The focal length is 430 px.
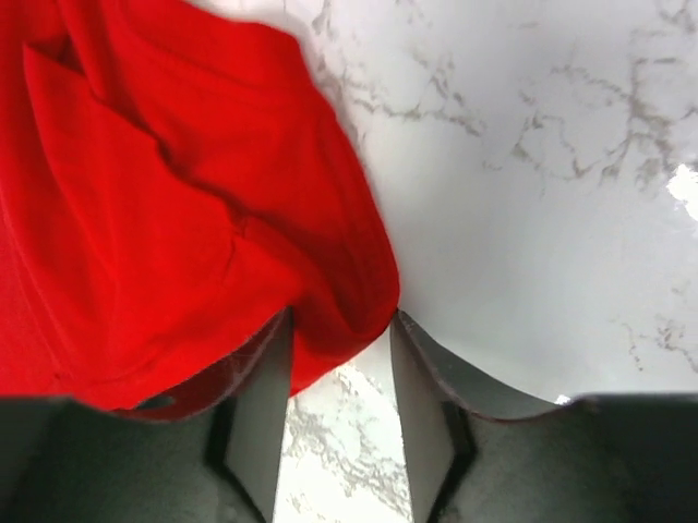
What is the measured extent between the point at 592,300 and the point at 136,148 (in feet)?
0.598

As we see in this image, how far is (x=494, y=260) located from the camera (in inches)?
5.18

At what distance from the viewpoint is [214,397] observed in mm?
78

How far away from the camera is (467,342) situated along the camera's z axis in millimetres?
142

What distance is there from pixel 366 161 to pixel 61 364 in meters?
0.236

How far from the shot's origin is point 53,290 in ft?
0.749

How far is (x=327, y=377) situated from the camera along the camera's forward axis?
0.175 meters

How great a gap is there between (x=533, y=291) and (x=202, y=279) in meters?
0.130

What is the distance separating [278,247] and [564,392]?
106 millimetres

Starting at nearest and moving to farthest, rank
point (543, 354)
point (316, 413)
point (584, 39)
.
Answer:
point (584, 39) < point (543, 354) < point (316, 413)

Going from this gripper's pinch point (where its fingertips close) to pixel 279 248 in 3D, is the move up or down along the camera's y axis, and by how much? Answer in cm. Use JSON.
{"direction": "up", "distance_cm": 2.6}

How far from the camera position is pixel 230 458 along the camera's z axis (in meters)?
0.066

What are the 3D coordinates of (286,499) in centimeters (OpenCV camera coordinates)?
(-3.0, 11.6, 20.7)

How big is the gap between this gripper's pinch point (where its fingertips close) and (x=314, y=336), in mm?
13

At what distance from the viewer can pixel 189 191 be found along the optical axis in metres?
0.173

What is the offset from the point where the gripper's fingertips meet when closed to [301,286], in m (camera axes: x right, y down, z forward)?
(-0.014, -0.012, 0.003)

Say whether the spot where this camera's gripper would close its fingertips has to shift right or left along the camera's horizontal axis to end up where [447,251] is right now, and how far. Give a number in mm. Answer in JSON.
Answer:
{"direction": "right", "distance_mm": 34}

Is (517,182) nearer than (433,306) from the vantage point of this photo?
Yes

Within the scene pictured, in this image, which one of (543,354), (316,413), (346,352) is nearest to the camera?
(543,354)

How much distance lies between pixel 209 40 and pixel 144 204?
75mm

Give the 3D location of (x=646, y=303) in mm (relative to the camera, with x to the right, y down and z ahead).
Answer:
(81, 11, 115)

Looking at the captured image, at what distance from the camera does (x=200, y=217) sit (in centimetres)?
17.4

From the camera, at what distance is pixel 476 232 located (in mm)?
132

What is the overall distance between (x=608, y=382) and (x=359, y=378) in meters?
0.085

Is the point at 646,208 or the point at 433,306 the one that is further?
the point at 433,306

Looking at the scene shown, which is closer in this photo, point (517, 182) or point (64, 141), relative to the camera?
point (517, 182)

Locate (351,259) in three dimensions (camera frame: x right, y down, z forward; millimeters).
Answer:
(2, -1, 150)
